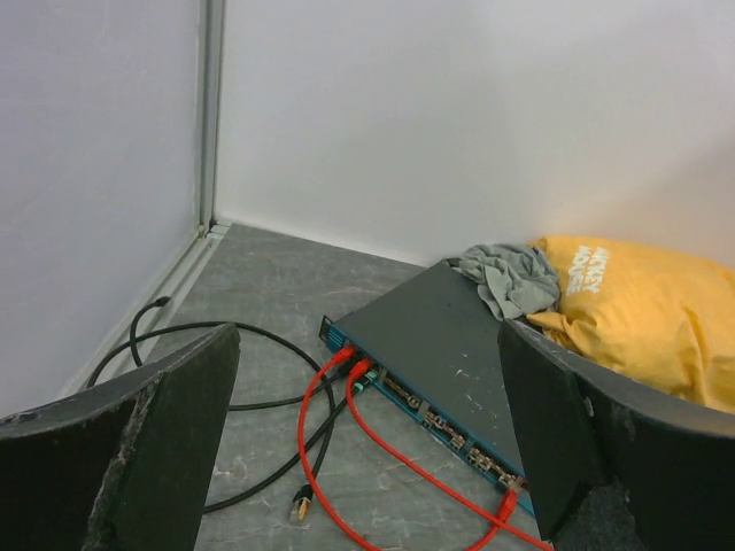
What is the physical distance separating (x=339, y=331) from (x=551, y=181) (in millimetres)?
469

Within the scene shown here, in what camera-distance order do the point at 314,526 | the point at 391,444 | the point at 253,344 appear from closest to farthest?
the point at 314,526 < the point at 391,444 < the point at 253,344

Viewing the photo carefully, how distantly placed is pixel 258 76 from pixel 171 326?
42.1 centimetres

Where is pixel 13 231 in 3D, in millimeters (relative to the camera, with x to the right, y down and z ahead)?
(-315, -41, 389)

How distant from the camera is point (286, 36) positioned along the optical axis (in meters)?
0.692

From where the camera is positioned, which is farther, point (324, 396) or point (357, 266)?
point (357, 266)

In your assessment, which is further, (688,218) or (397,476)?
(688,218)

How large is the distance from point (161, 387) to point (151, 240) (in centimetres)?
63.6

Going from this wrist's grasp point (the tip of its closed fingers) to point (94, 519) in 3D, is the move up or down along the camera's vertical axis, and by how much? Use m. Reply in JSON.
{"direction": "down", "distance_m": 0.021}

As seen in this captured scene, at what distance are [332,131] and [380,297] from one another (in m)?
0.303

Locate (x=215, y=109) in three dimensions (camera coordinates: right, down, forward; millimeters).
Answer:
(-264, -279, 743)

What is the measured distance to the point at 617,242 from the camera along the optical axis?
0.792m

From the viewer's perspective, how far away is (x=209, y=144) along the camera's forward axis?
76.9 centimetres

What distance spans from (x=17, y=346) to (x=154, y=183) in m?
0.291

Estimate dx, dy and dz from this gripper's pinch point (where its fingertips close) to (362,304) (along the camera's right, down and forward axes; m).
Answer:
(-0.017, 0.025, 0.577)

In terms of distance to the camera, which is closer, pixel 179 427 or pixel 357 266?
pixel 179 427

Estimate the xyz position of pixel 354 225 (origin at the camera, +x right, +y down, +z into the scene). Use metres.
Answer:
(-0.038, -0.099, 0.858)

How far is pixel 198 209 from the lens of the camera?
82.7 centimetres

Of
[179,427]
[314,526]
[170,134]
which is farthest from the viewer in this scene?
[170,134]

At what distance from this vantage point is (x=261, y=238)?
81.2 centimetres

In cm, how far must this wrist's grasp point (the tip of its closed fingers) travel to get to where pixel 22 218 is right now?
40.4

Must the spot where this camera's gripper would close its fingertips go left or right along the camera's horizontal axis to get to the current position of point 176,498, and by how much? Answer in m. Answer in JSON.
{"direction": "left", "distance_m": 0.043}

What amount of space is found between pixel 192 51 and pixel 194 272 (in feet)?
1.081

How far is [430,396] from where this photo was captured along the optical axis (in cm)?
54.8

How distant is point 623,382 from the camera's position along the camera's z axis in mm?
93

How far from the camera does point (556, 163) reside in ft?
2.526

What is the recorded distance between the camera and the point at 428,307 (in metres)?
0.694
